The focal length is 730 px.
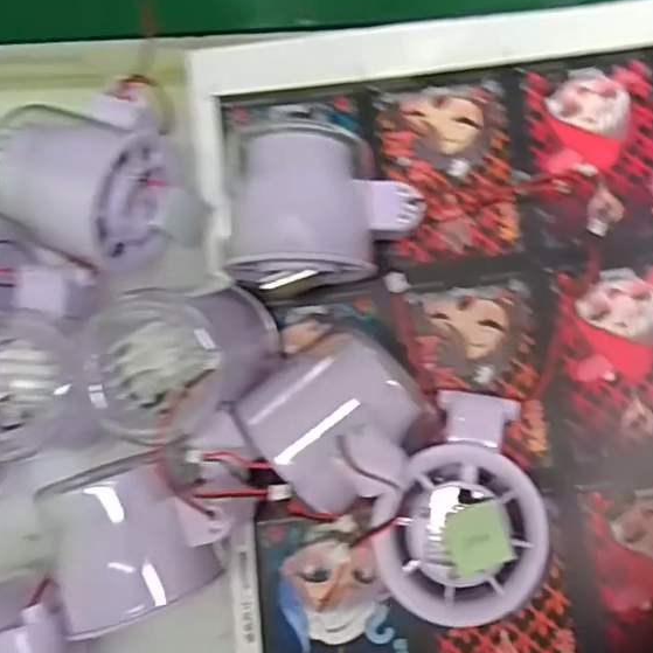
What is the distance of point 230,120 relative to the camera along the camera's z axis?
33.5 centimetres

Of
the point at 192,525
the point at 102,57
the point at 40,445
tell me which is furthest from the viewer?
the point at 102,57

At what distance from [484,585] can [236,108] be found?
0.23 metres

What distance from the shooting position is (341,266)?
0.949 ft

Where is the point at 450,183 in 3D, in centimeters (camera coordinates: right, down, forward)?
(5.7, -6.4, 31.6)

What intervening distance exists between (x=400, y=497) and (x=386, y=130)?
0.16m

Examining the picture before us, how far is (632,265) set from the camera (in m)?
0.30

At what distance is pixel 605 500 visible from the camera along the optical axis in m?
0.29

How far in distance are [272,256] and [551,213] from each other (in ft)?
0.40

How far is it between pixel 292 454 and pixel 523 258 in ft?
0.43

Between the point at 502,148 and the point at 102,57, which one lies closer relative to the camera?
the point at 502,148

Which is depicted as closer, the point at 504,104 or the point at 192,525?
the point at 192,525

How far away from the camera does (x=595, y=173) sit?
301mm

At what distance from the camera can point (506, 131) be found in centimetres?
31.4

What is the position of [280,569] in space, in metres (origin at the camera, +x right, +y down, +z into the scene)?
(-0.016, 0.100, 0.312)

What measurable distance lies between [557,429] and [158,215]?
0.628 feet

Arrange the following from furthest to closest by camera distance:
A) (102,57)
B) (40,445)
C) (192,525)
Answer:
(102,57)
(40,445)
(192,525)

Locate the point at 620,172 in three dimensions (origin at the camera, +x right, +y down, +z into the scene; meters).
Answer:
(0.130, -0.068, 0.300)

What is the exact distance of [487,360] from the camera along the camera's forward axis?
1.006 feet

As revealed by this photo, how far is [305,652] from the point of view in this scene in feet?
1.01

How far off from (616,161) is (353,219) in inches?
4.72

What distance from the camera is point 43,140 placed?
307 mm
